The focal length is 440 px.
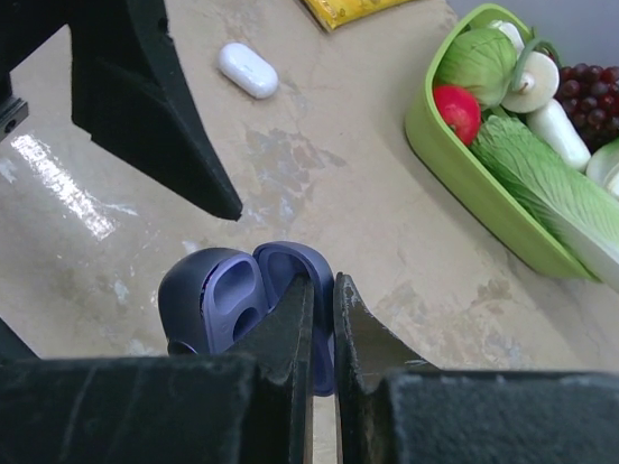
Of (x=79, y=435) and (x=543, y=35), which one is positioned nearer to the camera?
(x=79, y=435)

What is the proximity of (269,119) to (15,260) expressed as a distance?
0.27 m

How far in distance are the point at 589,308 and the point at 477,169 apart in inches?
12.15

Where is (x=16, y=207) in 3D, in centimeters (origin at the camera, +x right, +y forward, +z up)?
(-23.0, 35.3, 1.9)

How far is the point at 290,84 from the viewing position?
499mm

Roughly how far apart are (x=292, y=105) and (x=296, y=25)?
115 mm

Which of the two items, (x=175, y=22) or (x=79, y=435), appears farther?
(x=175, y=22)

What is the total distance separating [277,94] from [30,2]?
379 mm

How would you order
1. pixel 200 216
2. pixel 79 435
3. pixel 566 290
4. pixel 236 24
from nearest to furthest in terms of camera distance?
pixel 79 435, pixel 200 216, pixel 236 24, pixel 566 290

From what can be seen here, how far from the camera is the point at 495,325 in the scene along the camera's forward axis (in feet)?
1.71

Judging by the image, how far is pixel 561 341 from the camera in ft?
1.84

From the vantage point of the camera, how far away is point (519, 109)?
564 mm

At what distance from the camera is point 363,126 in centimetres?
52.7

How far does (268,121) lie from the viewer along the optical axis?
47.2cm

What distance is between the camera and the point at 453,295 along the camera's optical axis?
509 mm

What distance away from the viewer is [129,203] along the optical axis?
0.39 meters

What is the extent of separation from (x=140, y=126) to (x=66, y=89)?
29.1cm

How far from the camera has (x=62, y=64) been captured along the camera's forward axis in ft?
1.31

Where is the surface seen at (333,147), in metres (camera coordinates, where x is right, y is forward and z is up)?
(0.028, 0.498, 0.096)

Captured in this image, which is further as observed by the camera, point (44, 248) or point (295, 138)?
point (295, 138)

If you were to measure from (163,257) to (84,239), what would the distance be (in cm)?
6.3

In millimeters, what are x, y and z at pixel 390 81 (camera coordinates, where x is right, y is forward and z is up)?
(106, 568, 196)

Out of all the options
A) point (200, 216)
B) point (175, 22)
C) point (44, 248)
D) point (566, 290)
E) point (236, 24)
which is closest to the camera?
point (44, 248)
